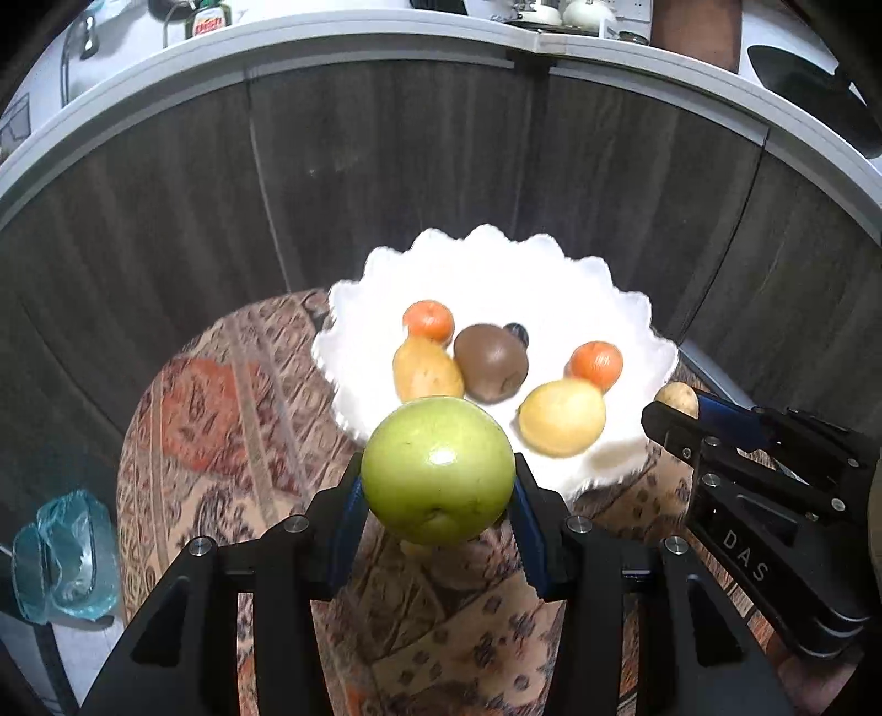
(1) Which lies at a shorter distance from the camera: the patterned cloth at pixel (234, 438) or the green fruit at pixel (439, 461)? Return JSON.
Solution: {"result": "green fruit"}
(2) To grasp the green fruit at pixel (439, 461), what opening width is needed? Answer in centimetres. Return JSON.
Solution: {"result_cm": 4.4}
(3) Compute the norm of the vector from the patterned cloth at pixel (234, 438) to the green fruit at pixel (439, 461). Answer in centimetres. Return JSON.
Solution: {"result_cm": 23.1}
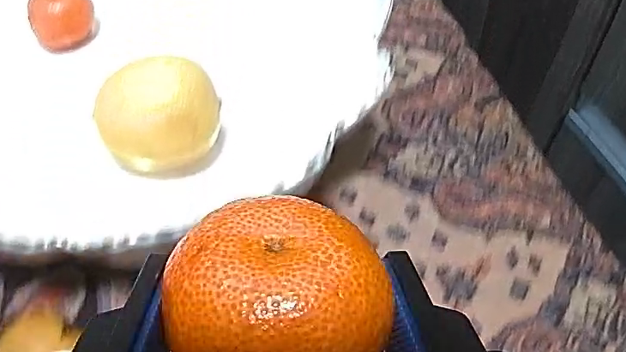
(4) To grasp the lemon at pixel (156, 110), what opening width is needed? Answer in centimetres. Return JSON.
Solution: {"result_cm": 5.7}
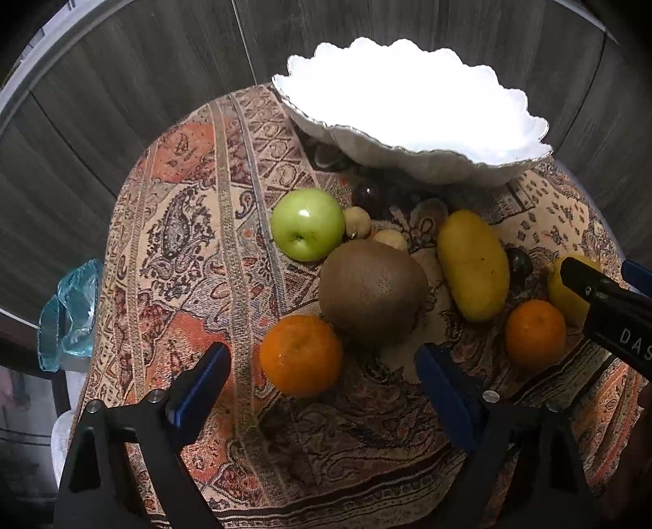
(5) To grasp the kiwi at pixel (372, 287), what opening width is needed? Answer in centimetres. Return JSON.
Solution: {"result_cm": 5.8}
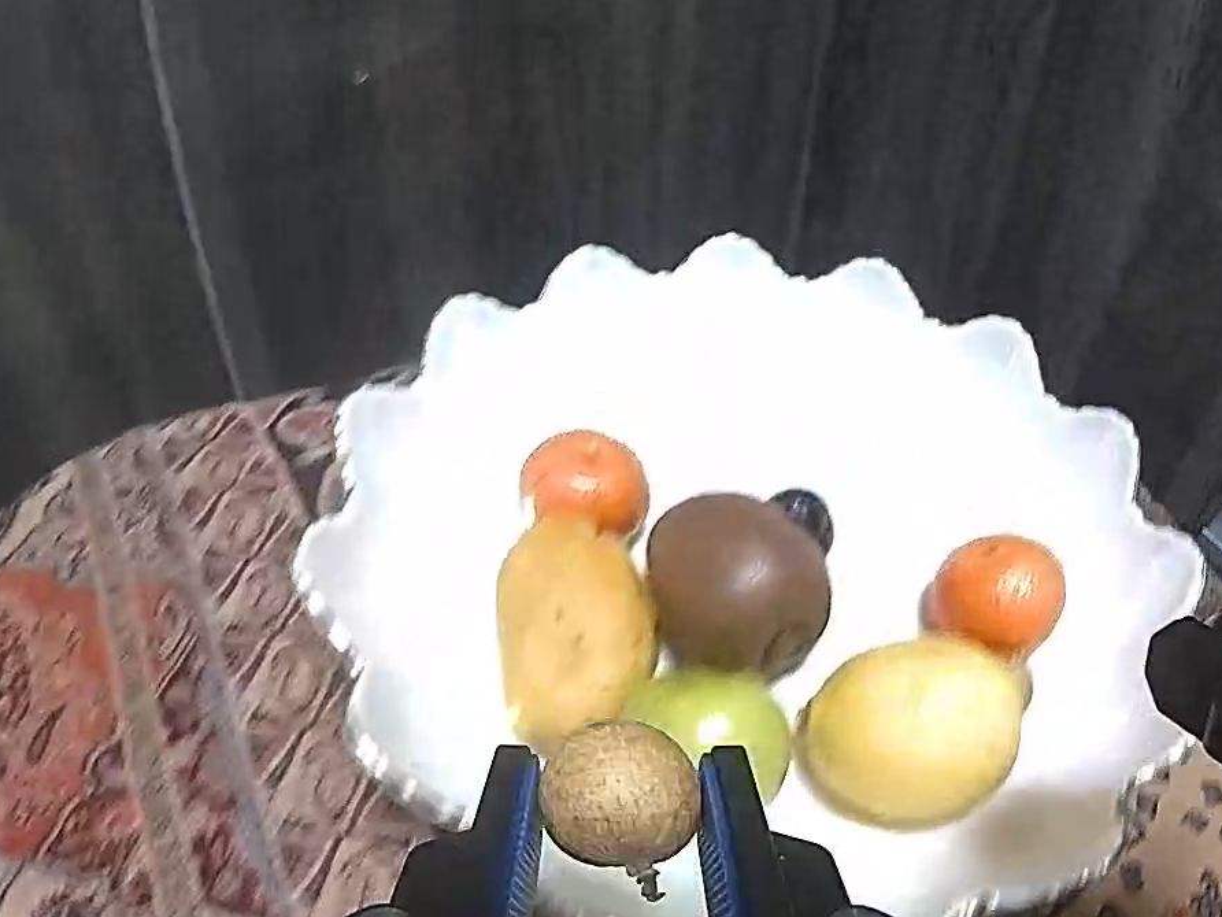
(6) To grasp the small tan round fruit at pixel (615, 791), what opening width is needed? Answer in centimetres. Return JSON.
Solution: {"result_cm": 2.2}
